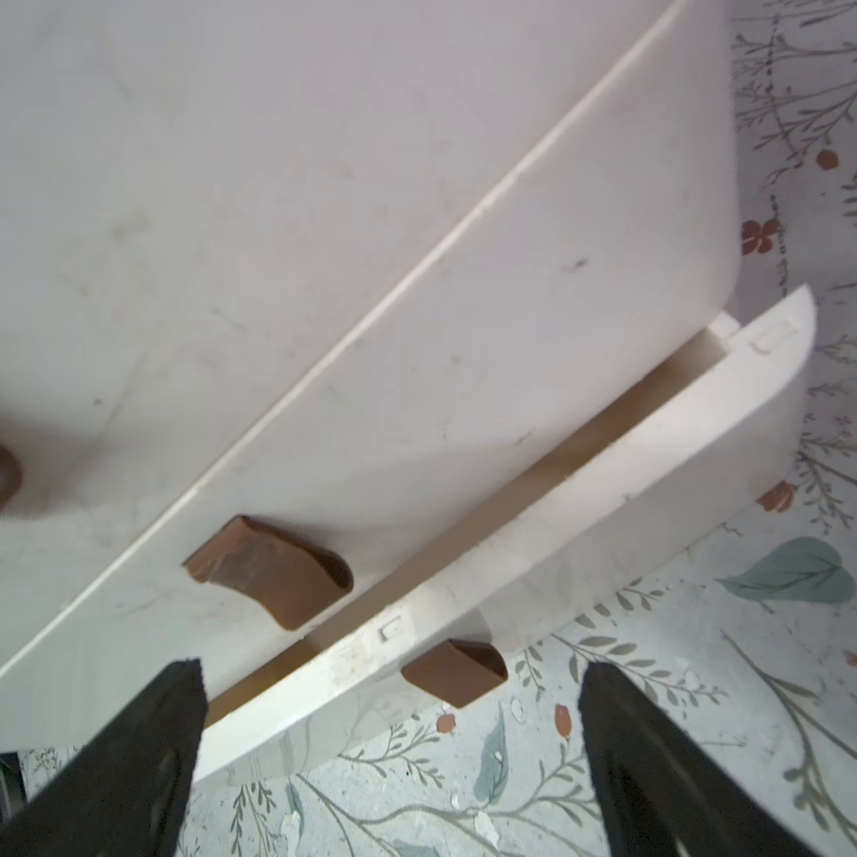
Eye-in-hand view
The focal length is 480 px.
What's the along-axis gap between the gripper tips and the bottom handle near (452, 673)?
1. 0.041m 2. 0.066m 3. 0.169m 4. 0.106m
1
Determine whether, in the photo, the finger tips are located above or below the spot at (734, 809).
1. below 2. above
2
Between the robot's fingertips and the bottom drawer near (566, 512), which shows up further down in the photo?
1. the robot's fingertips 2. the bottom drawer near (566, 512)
1
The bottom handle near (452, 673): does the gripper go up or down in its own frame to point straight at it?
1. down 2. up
1
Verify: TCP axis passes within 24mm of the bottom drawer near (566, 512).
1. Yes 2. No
2
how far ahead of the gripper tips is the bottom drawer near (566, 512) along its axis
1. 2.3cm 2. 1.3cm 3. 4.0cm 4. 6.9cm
3
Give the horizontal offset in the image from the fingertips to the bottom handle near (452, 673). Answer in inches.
0.7in right.
